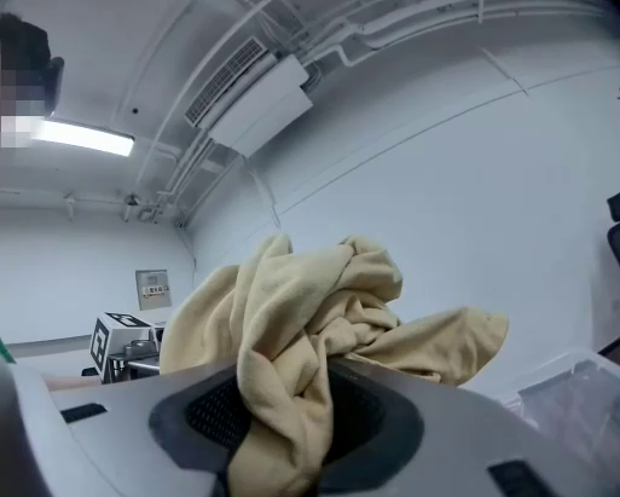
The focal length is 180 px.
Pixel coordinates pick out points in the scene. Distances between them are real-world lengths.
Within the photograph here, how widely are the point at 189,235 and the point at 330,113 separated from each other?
2679 mm

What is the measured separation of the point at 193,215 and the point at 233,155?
3.913ft

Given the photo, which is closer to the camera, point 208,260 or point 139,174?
point 139,174

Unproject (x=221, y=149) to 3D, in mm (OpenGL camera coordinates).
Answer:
(-1104, 1312, -2077)

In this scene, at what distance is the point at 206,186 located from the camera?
2.326 meters

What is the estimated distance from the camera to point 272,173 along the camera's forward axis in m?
1.873

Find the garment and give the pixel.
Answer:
[328,302]

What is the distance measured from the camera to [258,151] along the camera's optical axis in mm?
1997

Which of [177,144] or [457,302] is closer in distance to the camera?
[457,302]

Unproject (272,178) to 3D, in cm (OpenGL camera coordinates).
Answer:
(-38.5, 75.1, -187.0)

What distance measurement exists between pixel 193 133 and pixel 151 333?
2364 mm

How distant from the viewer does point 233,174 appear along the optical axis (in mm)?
2173

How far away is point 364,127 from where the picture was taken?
142.2 centimetres

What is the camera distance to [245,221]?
2012mm

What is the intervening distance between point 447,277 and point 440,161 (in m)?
0.802

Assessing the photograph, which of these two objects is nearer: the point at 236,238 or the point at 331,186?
the point at 331,186

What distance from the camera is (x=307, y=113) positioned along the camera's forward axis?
67.13 inches

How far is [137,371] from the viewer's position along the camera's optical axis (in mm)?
114
